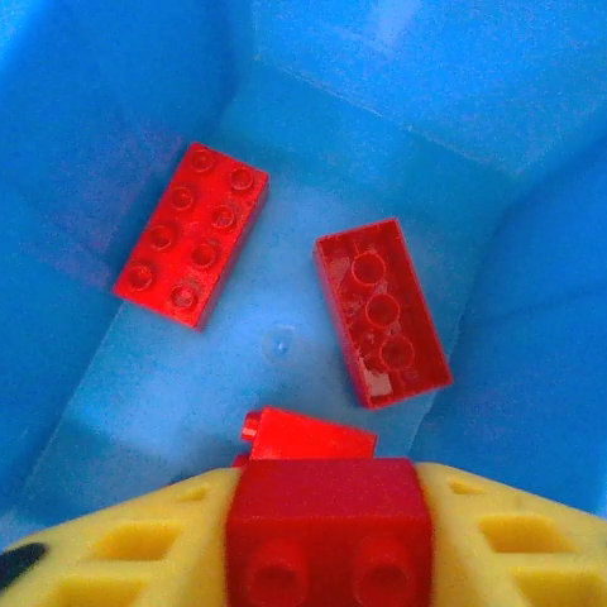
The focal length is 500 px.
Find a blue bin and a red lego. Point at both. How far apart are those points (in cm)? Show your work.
Blue bin: at (540, 142), depth ≈ 18.5 cm
Red lego: at (177, 268), depth ≈ 17.5 cm
Gap across the image ≈ 14.2 cm
Depth gap = 18.5 − 17.5 = 1.0 cm
Straight-line distance = √(gap across the image² + depth gap²) = √(14.2² + 1.0²) = 14.2 cm
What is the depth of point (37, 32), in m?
0.096
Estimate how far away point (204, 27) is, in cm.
15.8
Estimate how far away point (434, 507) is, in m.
0.076
